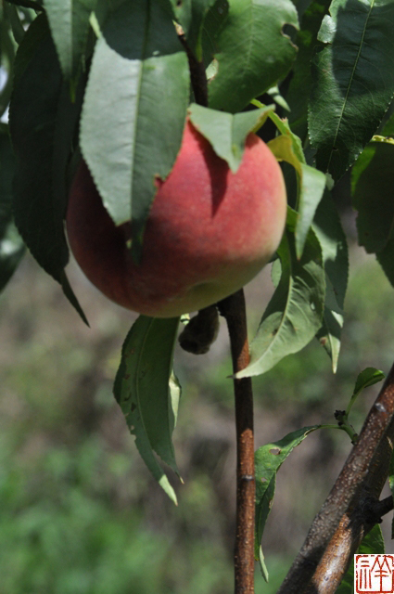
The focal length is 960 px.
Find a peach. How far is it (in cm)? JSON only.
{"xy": [184, 230], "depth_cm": 30.2}
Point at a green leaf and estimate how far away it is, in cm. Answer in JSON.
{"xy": [40, 150], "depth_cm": 34.5}
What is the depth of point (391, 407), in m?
0.376
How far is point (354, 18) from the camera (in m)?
0.375
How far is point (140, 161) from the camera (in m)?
0.296
